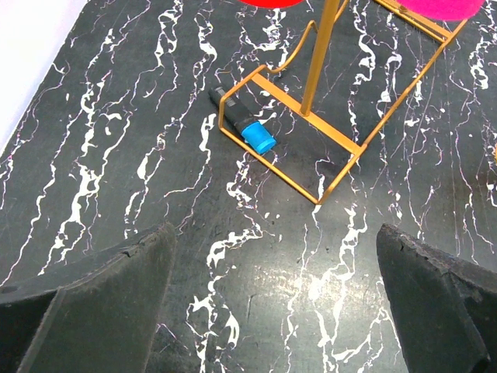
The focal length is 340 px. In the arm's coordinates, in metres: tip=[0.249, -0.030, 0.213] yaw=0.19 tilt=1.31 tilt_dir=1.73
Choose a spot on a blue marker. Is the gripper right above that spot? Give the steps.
Blue marker: pixel (258, 137)
Where the gripper would land: (253, 291)
Offset right in the image ≈ -0.001 m
Offset up in the image ≈ 0.166 m
Image right, in the arm's axes = (cos(yaw), sin(yaw)) = (cos(0.19), sin(0.19)) = (0.982, 0.189)
Image up, in the arm's axes = (-sin(yaw), cos(yaw)) = (-0.189, 0.982)
Move = offset right · image right + offset up · image up = -0.001 · (0.982, 0.189) + 0.166 · (-0.189, 0.982) = (-0.032, 0.163) m
New position = tip + move = (0.249, -0.030) + (-0.032, 0.163) = (0.217, 0.133) m
Distance to move = √((-0.032)² + 0.163²) = 0.166 m
Lined up (within 0.02 m)? 0.166 ≥ 0.02, so no
